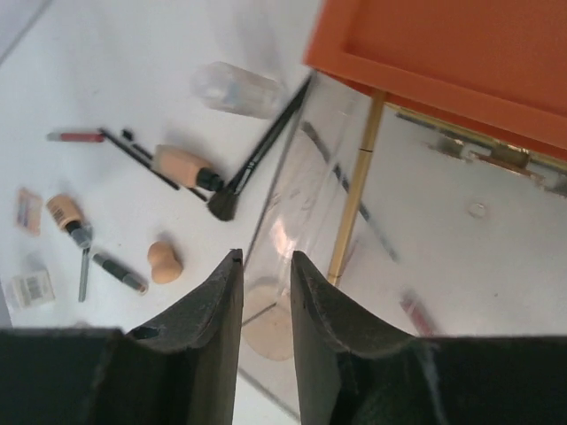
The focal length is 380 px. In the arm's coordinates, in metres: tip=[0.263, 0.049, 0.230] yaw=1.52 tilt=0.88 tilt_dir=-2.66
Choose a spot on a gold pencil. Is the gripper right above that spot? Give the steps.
Gold pencil: pixel (353, 204)
Spot straight below the gripper: (336, 224)
Error right in the image ≈ 0.008 m
Error up in the image ≈ 0.012 m
Image right, in the arm's axes = (cos(yaw), sin(yaw)) = (cos(1.52), sin(1.52)) = (0.051, 0.999)
Image up, in the arm's axes = (-sin(yaw), cos(yaw)) = (-0.999, 0.051)
Move = error right · image right + error up · image up = 0.008 · (0.051, 0.999) + 0.012 · (-0.999, 0.051) = (-0.012, 0.009) m
Target = tip + move = (0.263, 0.049) + (-0.012, 0.009) = (0.251, 0.058) m
Length of the move = √((-0.012)² + 0.009²) = 0.015 m
Lined up (within 0.02 m)? 0.015 < 0.02, so yes
